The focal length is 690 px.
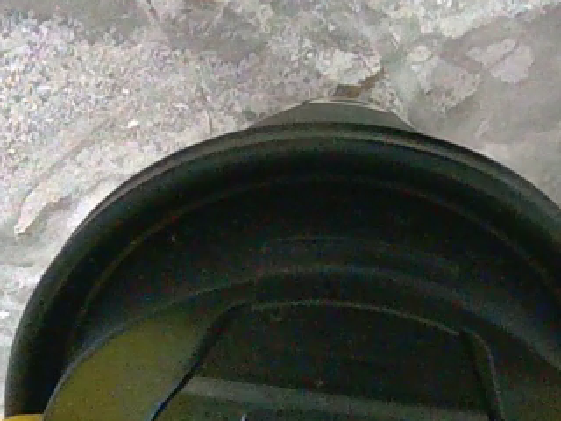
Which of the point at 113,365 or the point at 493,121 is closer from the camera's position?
the point at 113,365

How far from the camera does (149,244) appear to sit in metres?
0.088

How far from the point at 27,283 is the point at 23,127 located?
0.050 metres

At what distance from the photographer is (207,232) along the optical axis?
83 millimetres

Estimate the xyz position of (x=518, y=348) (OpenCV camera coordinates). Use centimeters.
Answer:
(2.6, 1.5, 7.4)

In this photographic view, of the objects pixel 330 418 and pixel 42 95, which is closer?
pixel 330 418

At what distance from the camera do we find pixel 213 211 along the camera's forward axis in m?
0.085

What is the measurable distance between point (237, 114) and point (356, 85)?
1.36 inches

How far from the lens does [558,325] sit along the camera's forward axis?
0.272ft

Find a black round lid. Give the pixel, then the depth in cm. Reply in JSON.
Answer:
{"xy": [325, 295], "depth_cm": 7.4}

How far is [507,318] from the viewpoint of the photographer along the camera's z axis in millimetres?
75

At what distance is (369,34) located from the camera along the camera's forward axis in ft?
0.597

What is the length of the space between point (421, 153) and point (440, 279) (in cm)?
1.7

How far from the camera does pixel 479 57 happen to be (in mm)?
181

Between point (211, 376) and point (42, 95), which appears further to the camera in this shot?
point (42, 95)

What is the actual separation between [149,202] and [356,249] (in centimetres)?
2.8

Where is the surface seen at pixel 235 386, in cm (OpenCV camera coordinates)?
(-0.5, 2.0, 7.9)

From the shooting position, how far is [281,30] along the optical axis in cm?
18.4
